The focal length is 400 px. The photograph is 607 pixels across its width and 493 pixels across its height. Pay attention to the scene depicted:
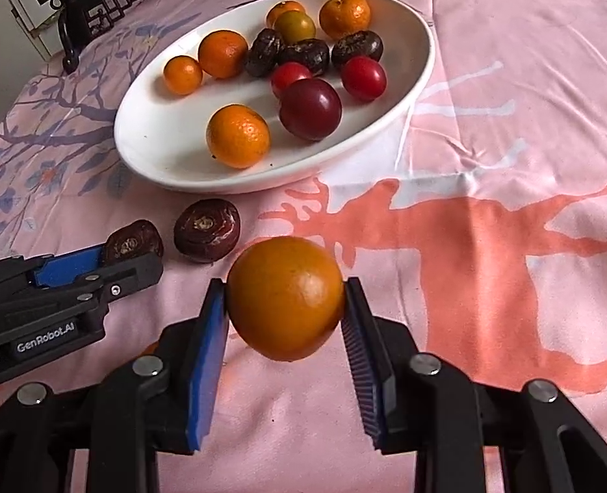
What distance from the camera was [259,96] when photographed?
0.295 meters

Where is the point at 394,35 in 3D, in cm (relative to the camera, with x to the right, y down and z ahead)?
(7.4, -16.4, 27.8)

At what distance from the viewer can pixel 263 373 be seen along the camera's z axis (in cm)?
18.4

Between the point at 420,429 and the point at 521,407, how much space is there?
0.023 meters

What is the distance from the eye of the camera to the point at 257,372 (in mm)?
186

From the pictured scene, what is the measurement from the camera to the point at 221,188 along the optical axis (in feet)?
0.696

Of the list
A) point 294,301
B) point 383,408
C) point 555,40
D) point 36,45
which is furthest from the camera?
point 36,45

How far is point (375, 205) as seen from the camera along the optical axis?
22.0 cm

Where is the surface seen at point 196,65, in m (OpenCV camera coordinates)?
(-0.092, -0.153, 0.308)

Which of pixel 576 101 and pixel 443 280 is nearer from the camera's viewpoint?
pixel 443 280

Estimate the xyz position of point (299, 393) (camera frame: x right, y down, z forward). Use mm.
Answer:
(-1, 68, 175)

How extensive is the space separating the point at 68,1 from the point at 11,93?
94.9 cm

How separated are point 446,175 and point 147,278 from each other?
0.580 ft

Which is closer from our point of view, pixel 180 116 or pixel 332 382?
pixel 332 382

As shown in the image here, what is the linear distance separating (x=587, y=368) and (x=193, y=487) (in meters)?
0.182

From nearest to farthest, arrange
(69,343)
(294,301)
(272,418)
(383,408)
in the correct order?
(383,408), (294,301), (69,343), (272,418)

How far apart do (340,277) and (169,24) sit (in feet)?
1.613

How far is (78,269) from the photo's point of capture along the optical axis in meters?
0.213

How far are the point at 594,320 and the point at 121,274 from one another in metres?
0.230

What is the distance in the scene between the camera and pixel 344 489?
0.473ft

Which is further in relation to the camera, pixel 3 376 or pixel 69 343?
pixel 69 343

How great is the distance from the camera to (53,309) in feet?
0.440

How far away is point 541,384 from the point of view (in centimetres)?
7.3
